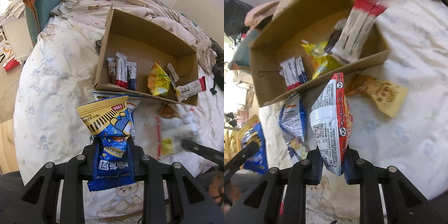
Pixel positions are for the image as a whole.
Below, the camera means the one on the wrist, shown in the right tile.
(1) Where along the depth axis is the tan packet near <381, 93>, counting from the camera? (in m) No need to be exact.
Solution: 0.15
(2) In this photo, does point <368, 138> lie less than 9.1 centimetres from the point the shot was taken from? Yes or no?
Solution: No.
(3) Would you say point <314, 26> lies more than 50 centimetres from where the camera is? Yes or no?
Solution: No.
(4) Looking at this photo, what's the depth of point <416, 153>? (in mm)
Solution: 121
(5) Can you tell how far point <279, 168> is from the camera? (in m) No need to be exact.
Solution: 0.25
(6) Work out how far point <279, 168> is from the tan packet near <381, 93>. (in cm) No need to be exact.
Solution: 33
